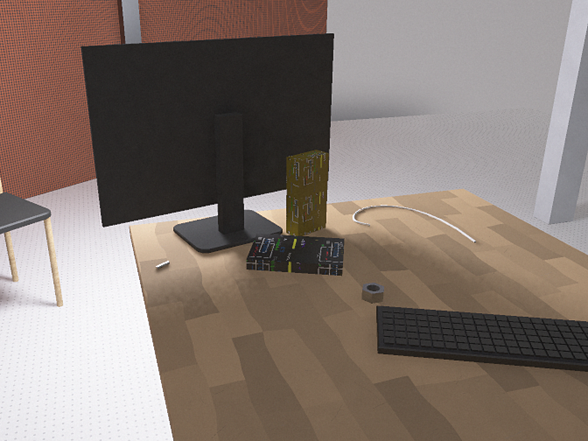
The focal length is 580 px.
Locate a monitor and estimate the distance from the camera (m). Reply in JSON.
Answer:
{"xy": [205, 127], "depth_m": 1.241}

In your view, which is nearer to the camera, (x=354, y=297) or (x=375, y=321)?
(x=375, y=321)

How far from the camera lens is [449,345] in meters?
0.923

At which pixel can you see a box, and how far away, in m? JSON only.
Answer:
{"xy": [306, 192], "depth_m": 1.315}

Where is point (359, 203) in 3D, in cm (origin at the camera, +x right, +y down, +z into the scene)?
(17.2, -4.5, 155.6)

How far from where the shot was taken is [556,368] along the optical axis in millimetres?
898

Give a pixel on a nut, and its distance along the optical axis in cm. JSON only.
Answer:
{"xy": [373, 292], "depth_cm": 106.7}

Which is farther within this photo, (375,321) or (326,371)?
(375,321)

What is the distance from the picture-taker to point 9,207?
2.476 meters

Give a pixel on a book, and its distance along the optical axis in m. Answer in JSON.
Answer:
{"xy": [297, 255], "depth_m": 1.201}

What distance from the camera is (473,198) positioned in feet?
5.273

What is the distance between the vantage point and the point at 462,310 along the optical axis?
1.056 metres

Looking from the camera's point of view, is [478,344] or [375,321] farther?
[375,321]

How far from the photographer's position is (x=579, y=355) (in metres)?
0.905

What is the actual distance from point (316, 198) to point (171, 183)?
1.090 ft

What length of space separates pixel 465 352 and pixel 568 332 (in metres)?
0.190

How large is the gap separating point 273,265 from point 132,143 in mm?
375

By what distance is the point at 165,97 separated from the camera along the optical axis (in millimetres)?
1170

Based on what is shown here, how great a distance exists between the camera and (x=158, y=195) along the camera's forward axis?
1231 millimetres

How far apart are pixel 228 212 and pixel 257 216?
0.131 metres

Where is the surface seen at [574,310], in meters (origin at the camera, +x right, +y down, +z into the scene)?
(0.501, 0.160, 1.064)
